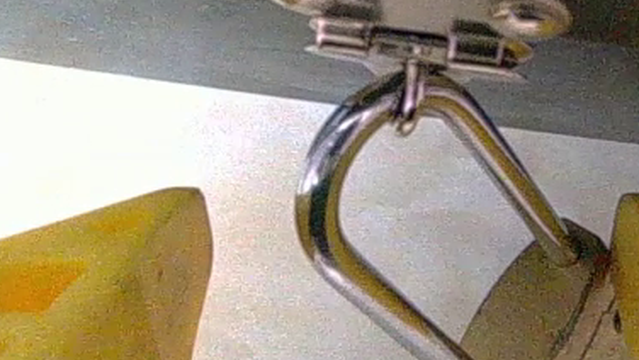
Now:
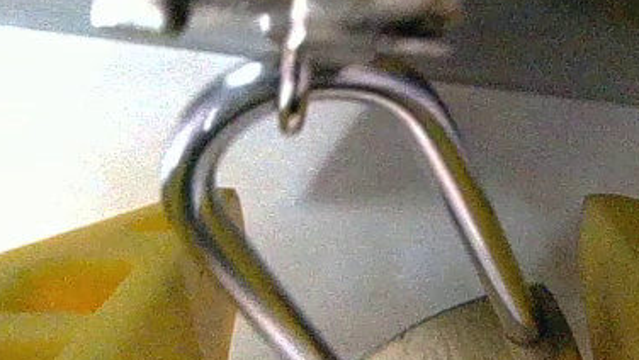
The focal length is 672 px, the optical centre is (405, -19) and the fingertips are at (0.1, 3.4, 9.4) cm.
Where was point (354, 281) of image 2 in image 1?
[436, 275]
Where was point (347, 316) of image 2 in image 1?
[440, 306]
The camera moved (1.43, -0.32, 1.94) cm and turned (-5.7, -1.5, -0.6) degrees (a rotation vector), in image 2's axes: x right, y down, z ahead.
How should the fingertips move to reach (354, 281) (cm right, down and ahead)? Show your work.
In image 1: (436, 275)
Lens distortion: small
With the camera's turn undone = (436, 275) rotated by (5.7, 1.5, 0.6) degrees = (450, 199)
Parallax in x = 450 - 354 = 96 px
Pixels from centre = 450 - 405 = 45 px
Depth = (focal length · move right - pixels from centre · move ahead) / parallax = (672 · 1.43 - 45 · 1.94) / 96 = (960.96 - 87.3) / 96 = 873.66 / 96 = 9.1 cm
Right of the camera = (x - centre x) · depth / focal length = (354 - 405) · 9.1 / 672 = -0.7 cm
Down from the camera = (y - centre y) · depth / focal length = (281 - (-19)) · 9.1 / 672 = 4.1 cm
Offset = (right, down, depth) - fingertips = (-0.7, 4.1, 9.1) - (0.1, 3.4, 9.4) = (-0.8, 0.7, -0.3) cm
Between the fingers? yes
